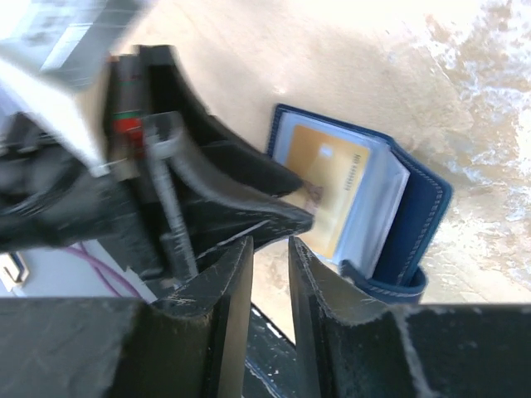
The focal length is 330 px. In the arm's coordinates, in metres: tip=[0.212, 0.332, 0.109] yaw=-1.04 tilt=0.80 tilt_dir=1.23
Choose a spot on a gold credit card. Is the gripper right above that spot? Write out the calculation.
Gold credit card: at (330, 163)
Spot straight below the gripper: (345, 197)
Error right in the image ≈ -0.012 m
Error up in the image ≈ 0.022 m
Image right, in the arm's axes = (cos(yaw), sin(yaw)) = (cos(-1.04), sin(-1.04)) = (0.506, -0.862)
Image up, in the arm's axes = (-sin(yaw), cos(yaw)) = (0.862, 0.506)
Move = error right × image right + error up × image up = -0.012 × (0.506, -0.862) + 0.022 × (0.862, 0.506) = (0.013, 0.021) m
Goal = tip + move = (0.212, 0.332) + (0.013, 0.021) = (0.225, 0.353) m
Distance to move = √(0.013² + 0.021²) = 0.025 m
Lined up (within 0.02 m)? 0.025 ≥ 0.02, so no
